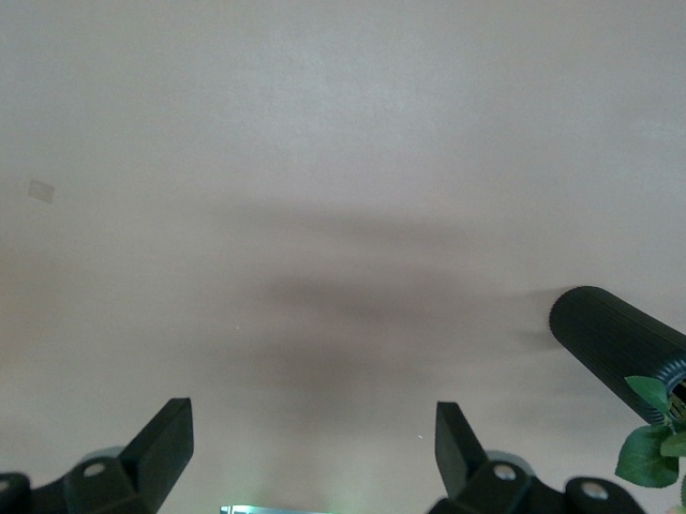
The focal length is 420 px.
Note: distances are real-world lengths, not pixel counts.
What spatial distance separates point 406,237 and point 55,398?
1.850ft

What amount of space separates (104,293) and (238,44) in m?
0.37

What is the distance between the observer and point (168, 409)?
14.0cm

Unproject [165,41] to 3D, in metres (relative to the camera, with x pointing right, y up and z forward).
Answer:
(-0.212, 0.256, 0.483)

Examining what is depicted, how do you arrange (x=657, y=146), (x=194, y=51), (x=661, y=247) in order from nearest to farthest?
(x=194, y=51) < (x=657, y=146) < (x=661, y=247)

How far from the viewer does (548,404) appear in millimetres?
624

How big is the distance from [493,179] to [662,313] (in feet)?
1.06

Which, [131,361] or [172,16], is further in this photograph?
[131,361]

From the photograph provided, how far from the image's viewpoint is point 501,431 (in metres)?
0.64

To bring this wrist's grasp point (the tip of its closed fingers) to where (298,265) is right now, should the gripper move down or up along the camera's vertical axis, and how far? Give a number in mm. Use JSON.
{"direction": "up", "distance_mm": 51}

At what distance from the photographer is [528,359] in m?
0.60

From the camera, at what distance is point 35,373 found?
0.59 meters

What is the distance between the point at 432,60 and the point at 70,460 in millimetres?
778

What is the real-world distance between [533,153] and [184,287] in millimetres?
491

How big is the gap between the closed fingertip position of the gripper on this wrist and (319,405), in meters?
0.48

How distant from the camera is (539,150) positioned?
0.53 meters

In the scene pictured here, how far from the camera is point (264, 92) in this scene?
0.50 meters

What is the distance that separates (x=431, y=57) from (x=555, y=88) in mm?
159

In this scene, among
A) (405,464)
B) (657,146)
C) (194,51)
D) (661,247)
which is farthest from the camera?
(405,464)

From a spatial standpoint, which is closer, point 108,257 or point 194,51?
point 194,51

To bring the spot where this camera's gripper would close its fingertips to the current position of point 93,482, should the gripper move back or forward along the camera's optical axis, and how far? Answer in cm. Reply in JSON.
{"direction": "back", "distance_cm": 6.0}

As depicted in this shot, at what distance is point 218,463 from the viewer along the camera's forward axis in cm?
64.1

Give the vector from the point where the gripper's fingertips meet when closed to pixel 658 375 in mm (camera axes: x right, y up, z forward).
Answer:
(303, -49, 220)

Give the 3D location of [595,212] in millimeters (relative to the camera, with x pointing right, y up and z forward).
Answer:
(332, 61, 548)

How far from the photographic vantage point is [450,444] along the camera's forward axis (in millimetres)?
129

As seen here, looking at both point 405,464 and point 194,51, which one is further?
point 405,464

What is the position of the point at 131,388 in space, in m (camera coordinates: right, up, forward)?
(-0.314, -0.190, 0.603)
